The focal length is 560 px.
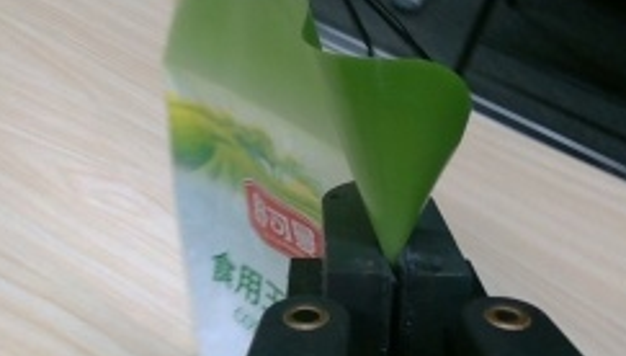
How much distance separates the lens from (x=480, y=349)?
64mm

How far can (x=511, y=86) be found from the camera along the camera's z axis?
47.45 inches

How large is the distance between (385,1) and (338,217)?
52.72 inches

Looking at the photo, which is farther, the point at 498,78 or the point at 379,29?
the point at 379,29

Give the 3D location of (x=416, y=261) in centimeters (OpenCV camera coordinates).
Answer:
(1.5, 1.2, 8.1)

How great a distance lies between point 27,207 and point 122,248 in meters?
0.061

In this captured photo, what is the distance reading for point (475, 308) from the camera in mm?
72

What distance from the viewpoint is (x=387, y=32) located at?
1.305 m

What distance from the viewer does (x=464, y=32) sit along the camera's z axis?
130.3cm

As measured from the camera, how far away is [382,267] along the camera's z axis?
0.081 meters

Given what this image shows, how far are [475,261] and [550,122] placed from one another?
0.953 metres

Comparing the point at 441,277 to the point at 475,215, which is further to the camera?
the point at 475,215

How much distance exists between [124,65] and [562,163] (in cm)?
29.1

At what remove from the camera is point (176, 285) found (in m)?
0.293

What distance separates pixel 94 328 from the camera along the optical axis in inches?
10.94

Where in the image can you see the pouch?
(256, 181)

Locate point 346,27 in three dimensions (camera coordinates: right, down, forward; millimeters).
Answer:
(78, -347, 1300)

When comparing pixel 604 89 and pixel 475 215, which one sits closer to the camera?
pixel 475 215
